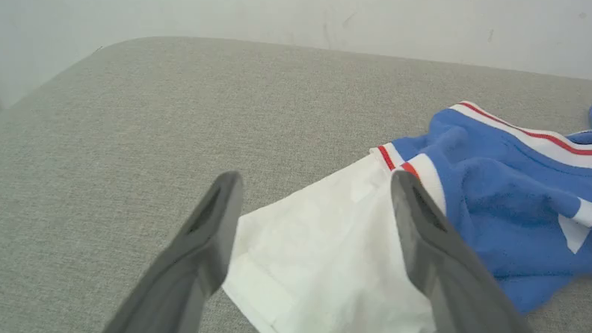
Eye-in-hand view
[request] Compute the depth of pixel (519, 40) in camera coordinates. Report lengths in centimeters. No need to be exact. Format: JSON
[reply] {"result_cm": 53}
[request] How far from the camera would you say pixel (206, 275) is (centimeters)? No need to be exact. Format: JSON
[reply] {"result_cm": 8}
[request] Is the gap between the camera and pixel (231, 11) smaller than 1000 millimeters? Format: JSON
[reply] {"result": true}
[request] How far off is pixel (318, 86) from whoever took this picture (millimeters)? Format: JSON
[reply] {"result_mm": 350}
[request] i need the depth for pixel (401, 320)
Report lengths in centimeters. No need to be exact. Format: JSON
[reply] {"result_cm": 16}
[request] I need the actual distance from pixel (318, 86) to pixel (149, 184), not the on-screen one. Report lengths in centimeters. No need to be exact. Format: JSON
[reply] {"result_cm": 18}
